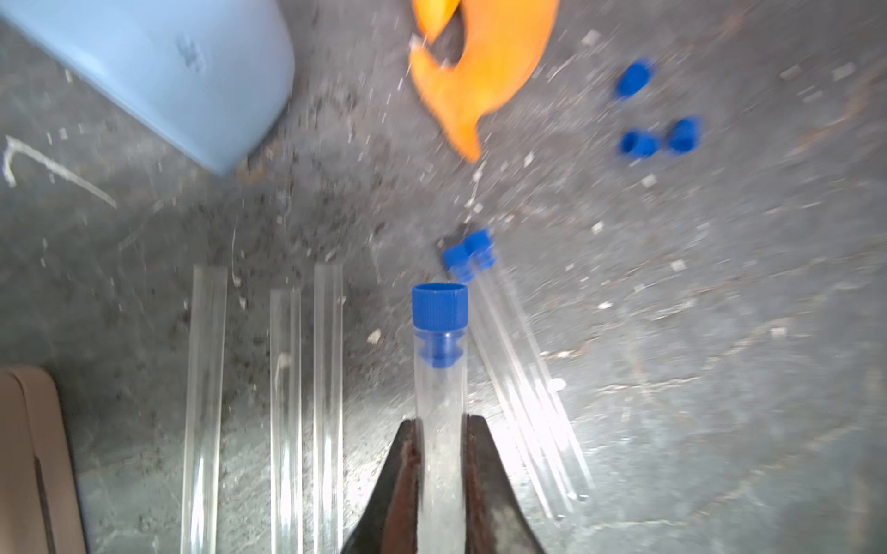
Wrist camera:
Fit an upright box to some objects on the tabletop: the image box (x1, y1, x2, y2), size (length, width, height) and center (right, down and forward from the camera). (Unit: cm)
1. blue cap: [615, 59, 653, 99], [1.5, 1.4, 1.9], [12.8, -12.5, 20.7] cm

